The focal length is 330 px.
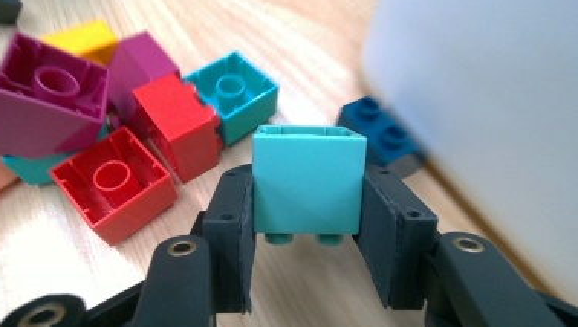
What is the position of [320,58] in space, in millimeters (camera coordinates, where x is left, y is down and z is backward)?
(-19, -62, -199)

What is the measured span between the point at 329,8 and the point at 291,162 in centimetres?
17.8

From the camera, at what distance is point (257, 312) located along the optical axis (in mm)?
119

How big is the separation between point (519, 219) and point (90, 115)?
166 mm

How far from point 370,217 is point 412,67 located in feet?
0.28

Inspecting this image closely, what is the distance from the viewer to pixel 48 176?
0.427 feet

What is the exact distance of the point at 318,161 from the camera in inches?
3.50

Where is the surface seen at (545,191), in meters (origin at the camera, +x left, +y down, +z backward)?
(-0.086, 0.009, -0.114)

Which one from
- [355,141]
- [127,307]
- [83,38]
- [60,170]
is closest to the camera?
[127,307]

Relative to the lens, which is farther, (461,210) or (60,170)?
(461,210)

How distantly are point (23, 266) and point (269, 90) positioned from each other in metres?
0.12

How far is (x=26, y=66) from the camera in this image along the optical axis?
11.4cm

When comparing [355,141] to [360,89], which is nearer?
[355,141]

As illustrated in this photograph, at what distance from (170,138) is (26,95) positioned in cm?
5.0

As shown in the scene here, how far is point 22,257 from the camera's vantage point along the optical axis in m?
0.12

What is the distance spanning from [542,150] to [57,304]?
13.5cm

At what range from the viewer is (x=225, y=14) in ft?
0.70

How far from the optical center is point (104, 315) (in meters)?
0.06

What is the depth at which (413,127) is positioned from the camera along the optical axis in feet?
0.52

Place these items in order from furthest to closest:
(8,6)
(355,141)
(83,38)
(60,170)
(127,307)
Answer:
(8,6) > (83,38) > (60,170) > (355,141) > (127,307)

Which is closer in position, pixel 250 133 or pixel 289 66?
pixel 250 133

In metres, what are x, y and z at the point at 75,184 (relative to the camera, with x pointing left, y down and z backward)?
(0.082, 0.008, -0.124)

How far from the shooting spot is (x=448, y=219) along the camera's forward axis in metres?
0.15
